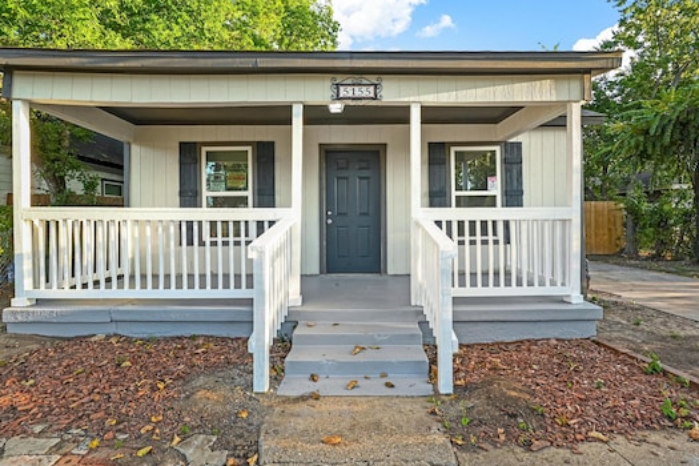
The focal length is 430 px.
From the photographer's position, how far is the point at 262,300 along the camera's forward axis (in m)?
3.27

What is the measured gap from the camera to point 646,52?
49.9ft

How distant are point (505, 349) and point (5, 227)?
7318mm

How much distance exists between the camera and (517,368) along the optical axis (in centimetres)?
359

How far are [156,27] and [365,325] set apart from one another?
869cm

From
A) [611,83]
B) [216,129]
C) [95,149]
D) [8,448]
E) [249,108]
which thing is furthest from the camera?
[611,83]

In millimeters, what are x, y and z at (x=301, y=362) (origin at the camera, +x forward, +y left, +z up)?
(3455, 378, -1021)

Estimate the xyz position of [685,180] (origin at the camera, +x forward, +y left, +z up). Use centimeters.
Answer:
(973, -757, 119)

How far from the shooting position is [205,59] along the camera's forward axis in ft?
13.9

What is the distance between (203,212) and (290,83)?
1.63 metres

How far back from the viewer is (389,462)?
238 centimetres

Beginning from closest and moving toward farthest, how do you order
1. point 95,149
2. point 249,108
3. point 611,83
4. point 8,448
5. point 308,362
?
1. point 8,448
2. point 308,362
3. point 249,108
4. point 95,149
5. point 611,83

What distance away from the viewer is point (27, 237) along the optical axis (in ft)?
14.6

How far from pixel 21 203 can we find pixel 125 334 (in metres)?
1.74

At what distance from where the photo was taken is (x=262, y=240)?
11.0 ft

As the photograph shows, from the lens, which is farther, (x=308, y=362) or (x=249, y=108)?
(x=249, y=108)

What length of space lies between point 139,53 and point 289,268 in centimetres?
257

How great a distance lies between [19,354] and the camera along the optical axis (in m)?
3.96

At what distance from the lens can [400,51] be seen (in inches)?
166

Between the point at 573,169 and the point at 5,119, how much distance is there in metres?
8.80

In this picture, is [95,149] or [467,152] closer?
[467,152]

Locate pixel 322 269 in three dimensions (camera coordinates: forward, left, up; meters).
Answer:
(6.51, 0.40, -0.54)

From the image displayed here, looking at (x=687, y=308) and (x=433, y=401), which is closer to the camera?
(x=433, y=401)
